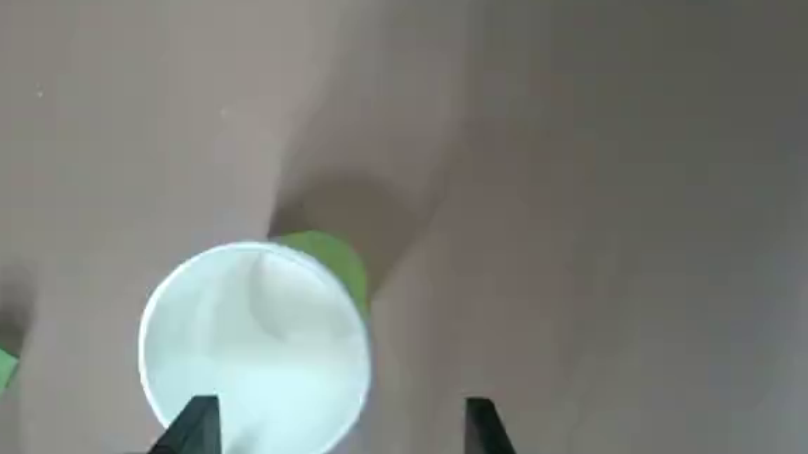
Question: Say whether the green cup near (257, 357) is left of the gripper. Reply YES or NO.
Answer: YES

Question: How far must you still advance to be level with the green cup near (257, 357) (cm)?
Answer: 7.3

